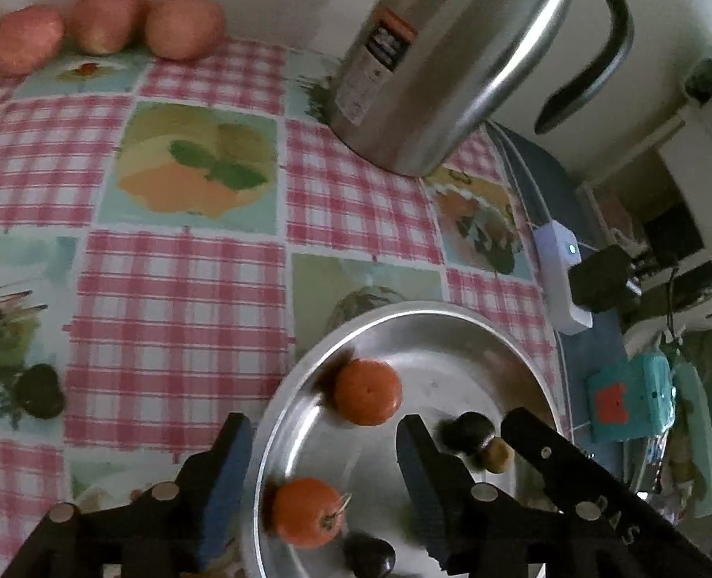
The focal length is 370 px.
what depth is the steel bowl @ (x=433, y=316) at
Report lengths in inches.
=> I'd estimate 8.3 inches.
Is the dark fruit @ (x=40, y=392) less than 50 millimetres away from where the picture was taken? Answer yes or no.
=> no
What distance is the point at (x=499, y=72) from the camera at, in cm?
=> About 20.8 centimetres.
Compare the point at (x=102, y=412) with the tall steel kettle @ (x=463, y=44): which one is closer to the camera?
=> The point at (x=102, y=412) is closer to the camera.
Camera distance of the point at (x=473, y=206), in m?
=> It's 0.326 metres away.
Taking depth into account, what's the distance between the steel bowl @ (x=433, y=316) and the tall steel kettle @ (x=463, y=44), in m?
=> ~0.178 metres
